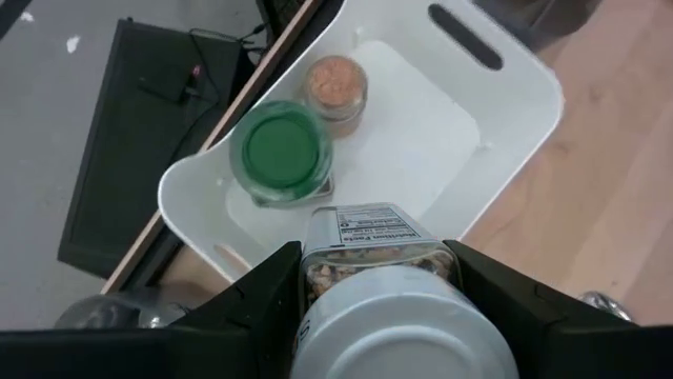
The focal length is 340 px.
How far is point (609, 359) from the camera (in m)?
0.046
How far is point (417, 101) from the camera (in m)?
0.259
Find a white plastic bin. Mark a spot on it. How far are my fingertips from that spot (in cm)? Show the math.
Where the fingertips would meet: at (370, 252), depth ~ 11.0 cm
White plastic bin: at (461, 117), depth ~ 25.8 cm
Ahead = object depth - fingertip depth = 25.8 - 11.0 = 14.8 cm
Right of the fingertips ~ 8.3 cm
Down from the fingertips ~ -7.6 cm
Total distance = sqrt(ahead**2 + right**2 + down**2) = sqrt(14.8**2 + 8.3**2 + (-7.6)**2) = 18.6 cm
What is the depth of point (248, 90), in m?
0.244
